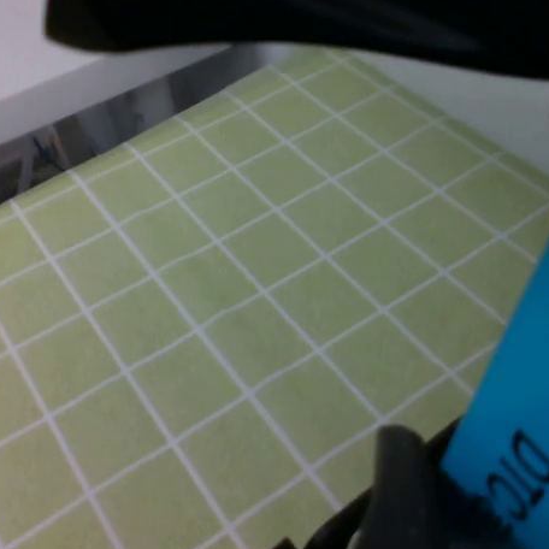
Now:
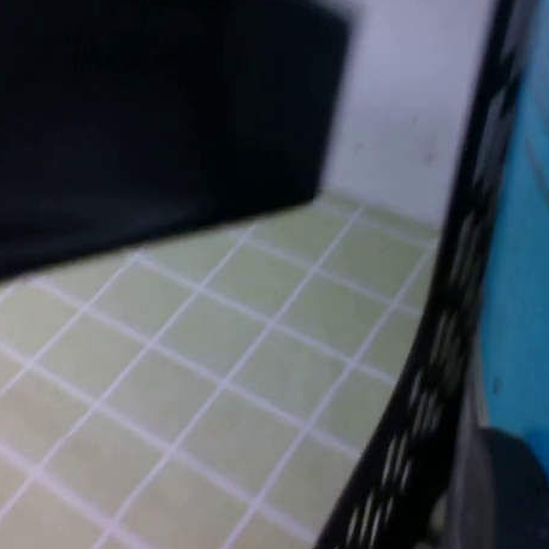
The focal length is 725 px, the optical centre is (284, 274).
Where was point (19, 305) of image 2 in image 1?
[221, 191]
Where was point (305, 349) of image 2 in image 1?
[470, 304]
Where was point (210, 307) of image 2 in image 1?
[389, 240]
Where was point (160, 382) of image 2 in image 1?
[323, 291]
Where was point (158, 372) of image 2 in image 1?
[324, 282]
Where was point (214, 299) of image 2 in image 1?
[396, 234]
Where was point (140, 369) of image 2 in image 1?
[309, 274]
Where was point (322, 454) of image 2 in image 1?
[456, 401]
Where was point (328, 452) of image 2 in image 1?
[463, 401]
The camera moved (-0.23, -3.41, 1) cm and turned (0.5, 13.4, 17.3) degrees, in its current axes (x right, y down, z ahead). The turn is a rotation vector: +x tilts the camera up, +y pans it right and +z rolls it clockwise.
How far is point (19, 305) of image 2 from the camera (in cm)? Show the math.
Match in image 1: (221, 191)
Lens distortion: small
With the camera's turn undone = (221, 191) rotated by (-0.5, -13.4, -17.3) degrees = (23, 243)
Disparity in y = 243 − 305 = -62 px
Pixels from centre = 243 − 274 = -31 px
Depth = (focal length × move down − pixels from centre × move ahead) / disparity = (725 × (-3.41) − (-31) × 1) / (-62) = (-2472.25 − (-31)) / (-62) = -2441.25 / (-62) = 39.4 cm
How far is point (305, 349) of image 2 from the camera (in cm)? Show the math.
Match in image 1: (470, 304)
Lens distortion: small
With the camera's turn undone = (470, 304) rotated by (-0.5, -13.4, -17.3) degrees = (300, 279)
Disparity in y = 279 − 349 = -70 px
Pixels from centre = 279 − 274 = 5 px
Depth = (focal length × move down − pixels from centre × move ahead) / disparity = (725 × (-3.41) − 5 × 1) / (-70) = (-2472.25 − 5) / (-70) = -2477.25 / (-70) = 35.4 cm
